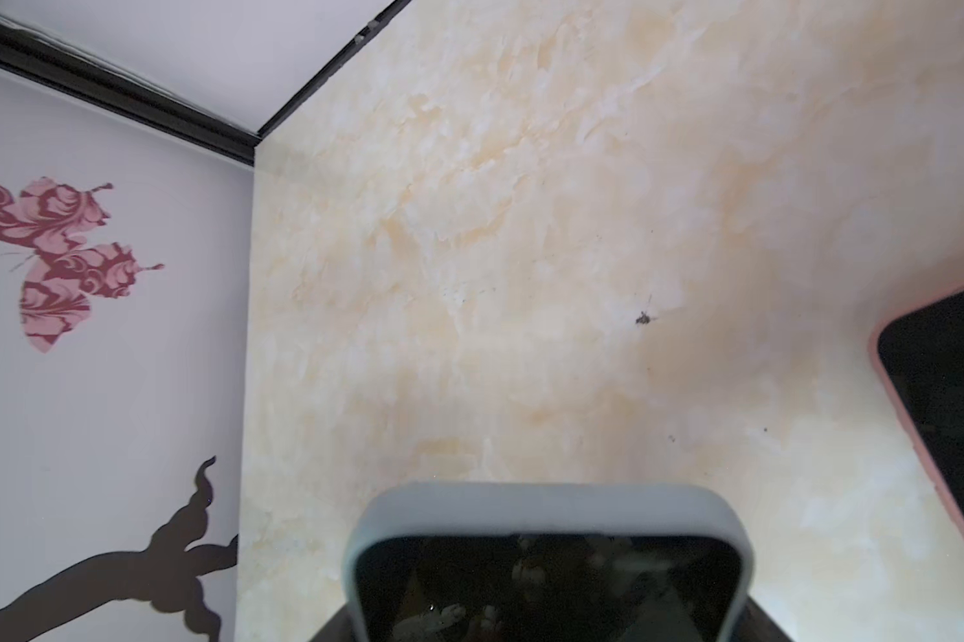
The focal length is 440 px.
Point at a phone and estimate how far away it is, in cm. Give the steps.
Location: (544, 608)
Edges: (355, 630), (731, 630)
Apparent size = 731 - 355 = 376 px
Real size ≈ 6.9 cm
Distance from the camera = focal length × real size / apparent size = 440 × 6.9 / 376 = 8.1 cm
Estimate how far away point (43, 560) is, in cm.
45.2
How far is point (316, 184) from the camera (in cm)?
46.1
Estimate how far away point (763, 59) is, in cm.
20.2
